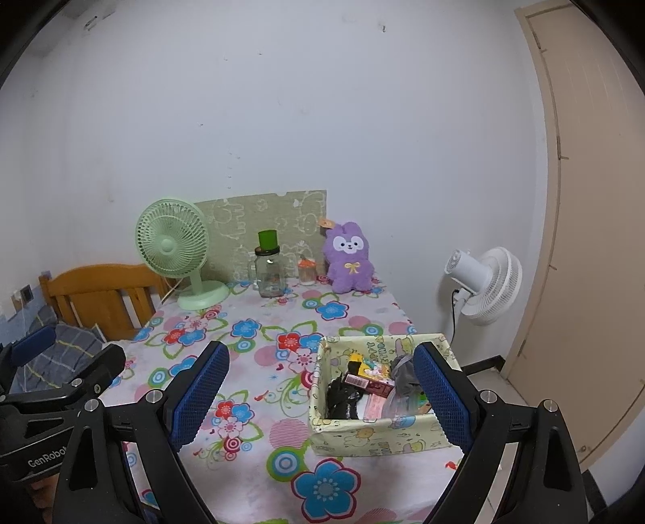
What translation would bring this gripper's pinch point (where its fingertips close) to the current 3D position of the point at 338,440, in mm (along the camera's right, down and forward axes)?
(20, 150, 107)

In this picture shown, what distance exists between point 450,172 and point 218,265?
888 mm

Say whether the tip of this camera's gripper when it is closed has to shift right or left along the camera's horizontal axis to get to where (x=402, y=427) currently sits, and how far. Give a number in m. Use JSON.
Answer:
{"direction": "right", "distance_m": 0.089}

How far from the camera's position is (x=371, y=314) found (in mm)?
601

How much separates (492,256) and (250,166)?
0.870 metres

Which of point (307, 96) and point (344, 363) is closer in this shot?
point (344, 363)

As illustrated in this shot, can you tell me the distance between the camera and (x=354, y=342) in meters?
0.362

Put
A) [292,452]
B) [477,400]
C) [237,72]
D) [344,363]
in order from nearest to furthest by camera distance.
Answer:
[477,400]
[292,452]
[344,363]
[237,72]

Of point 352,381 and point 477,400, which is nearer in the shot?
point 477,400

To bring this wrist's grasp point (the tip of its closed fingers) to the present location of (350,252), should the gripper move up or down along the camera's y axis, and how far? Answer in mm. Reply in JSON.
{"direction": "up", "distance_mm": 104}

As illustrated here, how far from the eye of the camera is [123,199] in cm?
66.5

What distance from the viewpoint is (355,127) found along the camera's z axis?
676 millimetres

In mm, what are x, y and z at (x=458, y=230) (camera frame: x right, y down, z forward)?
(527, -174, 837)

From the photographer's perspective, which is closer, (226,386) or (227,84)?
(226,386)

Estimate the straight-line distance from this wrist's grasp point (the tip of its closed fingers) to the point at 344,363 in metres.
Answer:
0.265

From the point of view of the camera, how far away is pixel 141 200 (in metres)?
0.680

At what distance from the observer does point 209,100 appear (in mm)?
588

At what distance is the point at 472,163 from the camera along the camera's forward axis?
0.737m

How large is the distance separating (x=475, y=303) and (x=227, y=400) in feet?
2.563

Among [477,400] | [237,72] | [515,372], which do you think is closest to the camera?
[477,400]

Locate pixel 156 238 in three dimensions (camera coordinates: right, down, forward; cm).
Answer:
(-41.3, -9.5, 52.1)

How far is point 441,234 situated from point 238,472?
91.7cm

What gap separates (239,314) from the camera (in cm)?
63.1

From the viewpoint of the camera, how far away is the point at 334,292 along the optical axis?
72.0cm

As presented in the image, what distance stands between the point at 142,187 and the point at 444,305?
1.262 metres

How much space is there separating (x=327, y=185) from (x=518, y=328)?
125.5cm

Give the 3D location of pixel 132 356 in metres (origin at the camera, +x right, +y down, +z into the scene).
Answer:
(-0.452, 0.192, 0.447)
